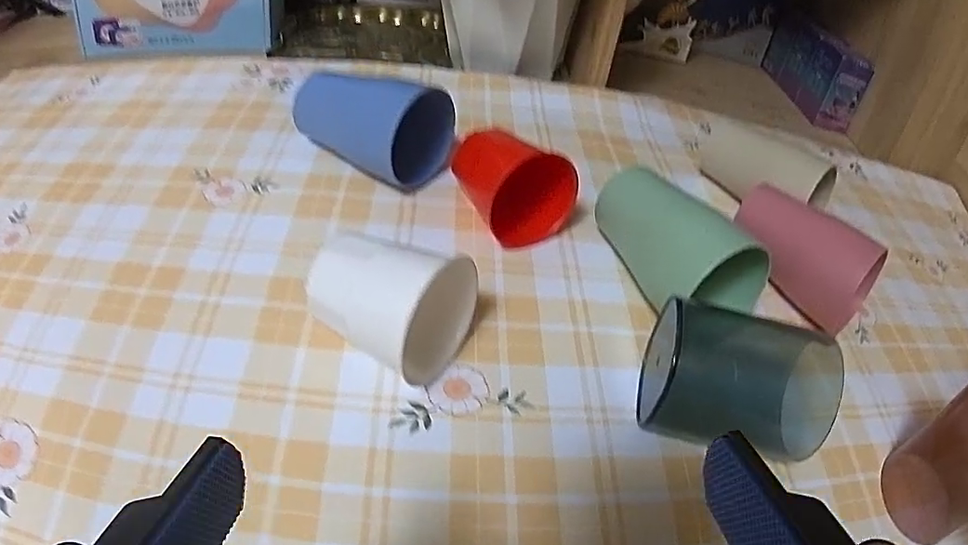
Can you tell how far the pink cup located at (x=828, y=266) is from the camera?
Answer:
The depth is 31 cm.
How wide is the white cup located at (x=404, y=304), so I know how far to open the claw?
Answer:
Best guess: 5 cm.
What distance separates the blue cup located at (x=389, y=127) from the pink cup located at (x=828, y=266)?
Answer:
29 cm
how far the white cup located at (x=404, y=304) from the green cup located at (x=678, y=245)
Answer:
Roughly 15 cm.
